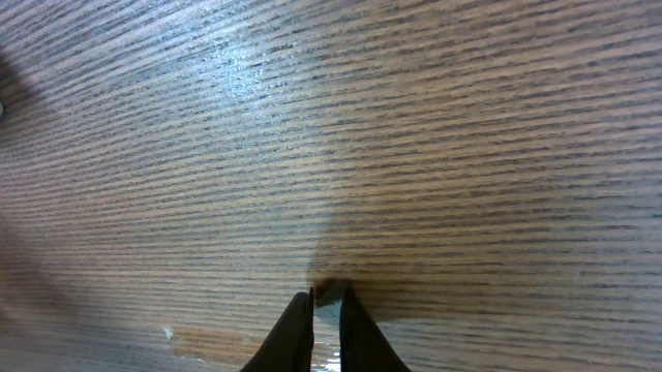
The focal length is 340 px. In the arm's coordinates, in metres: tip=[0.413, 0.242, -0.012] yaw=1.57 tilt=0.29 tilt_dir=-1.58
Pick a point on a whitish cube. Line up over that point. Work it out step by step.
Whitish cube: pixel (326, 295)
Going straight down, the gripper lands at: (330, 298)
Offset right in the image ~ -0.001 m
Offset up in the image ~ 0.001 m
Image right, in the arm's axes = (cos(yaw), sin(yaw)) = (cos(1.57), sin(1.57)) = (0.001, 1.000)
Image up, in the arm's axes = (-sin(yaw), cos(yaw)) = (-1.000, 0.001)
Move = offset right * image right + offset up * image up = -0.001 * (0.001, 1.000) + 0.001 * (-1.000, 0.001) = (-0.001, -0.001) m
New position = tip + move = (0.413, 0.242) + (-0.001, -0.001) = (0.412, 0.241) m
Length of the move = sqrt((-0.001)**2 + (-0.001)**2) = 0.001 m
Lined up before moving (within 0.02 m)? 0.001 < 0.02, so yes
